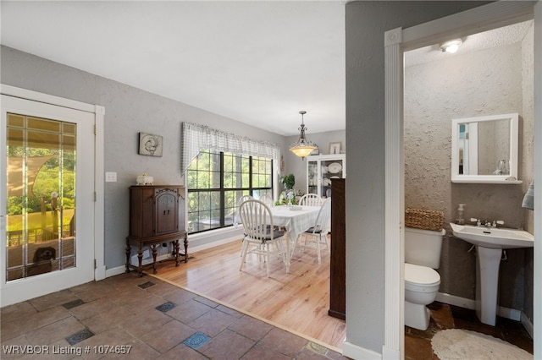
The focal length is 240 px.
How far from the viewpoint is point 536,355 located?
3.89 feet

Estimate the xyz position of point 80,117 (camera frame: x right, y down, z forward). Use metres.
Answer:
(-2.14, -0.71, 2.70)

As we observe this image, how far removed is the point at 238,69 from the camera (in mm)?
2658

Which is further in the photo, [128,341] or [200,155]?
[200,155]

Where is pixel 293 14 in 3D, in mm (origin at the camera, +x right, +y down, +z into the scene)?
(167, -1235, 1792)

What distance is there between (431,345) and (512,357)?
477 millimetres

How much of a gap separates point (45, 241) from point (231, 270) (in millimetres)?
2011

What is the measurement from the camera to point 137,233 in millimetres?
2980

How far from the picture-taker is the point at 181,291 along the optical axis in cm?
253

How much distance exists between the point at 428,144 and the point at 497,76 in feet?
2.52

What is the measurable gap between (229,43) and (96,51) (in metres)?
1.31

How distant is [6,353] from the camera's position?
162cm

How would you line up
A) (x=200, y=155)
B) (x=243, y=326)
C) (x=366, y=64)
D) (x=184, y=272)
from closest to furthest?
1. (x=366, y=64)
2. (x=243, y=326)
3. (x=184, y=272)
4. (x=200, y=155)

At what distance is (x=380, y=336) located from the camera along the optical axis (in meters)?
1.50

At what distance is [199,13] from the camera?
1776 millimetres

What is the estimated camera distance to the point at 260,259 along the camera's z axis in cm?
354

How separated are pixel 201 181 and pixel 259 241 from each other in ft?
6.00

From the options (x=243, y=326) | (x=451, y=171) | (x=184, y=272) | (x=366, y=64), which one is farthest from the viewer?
(x=184, y=272)

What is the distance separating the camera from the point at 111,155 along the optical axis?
2.95 metres

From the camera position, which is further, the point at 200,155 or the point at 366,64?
the point at 200,155

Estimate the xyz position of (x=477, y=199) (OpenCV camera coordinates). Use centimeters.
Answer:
(194, 19, 226)

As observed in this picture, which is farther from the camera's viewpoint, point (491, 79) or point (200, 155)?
point (200, 155)

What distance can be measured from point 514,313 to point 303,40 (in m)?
2.97
